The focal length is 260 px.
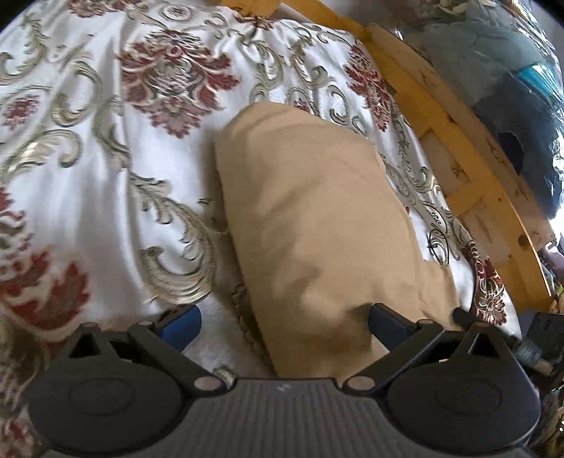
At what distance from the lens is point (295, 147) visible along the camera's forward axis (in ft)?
0.587

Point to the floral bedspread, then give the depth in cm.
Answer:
(98, 197), 13.0 cm

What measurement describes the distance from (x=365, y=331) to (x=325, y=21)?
2.209 ft

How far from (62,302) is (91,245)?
0.037 metres

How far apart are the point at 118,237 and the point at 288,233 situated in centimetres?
10.0

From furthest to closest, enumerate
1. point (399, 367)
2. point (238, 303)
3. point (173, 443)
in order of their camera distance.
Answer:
point (238, 303) > point (399, 367) > point (173, 443)

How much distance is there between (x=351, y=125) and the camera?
1.246 feet

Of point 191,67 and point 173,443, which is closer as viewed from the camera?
point 173,443

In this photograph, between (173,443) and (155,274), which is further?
(155,274)

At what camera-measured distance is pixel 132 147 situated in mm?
162

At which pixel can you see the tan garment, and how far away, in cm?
(317,225), 15.3 cm

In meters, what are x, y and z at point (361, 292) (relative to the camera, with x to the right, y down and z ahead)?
(0.043, 0.026, 0.143)

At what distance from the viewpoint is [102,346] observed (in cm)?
6.8

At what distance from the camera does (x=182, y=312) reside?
0.115 m

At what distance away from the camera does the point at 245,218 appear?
0.544 ft

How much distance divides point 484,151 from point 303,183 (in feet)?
1.604

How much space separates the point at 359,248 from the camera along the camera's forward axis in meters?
0.155

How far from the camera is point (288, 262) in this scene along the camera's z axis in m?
0.145

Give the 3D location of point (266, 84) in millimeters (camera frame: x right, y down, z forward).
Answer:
(-24, -213, 300)
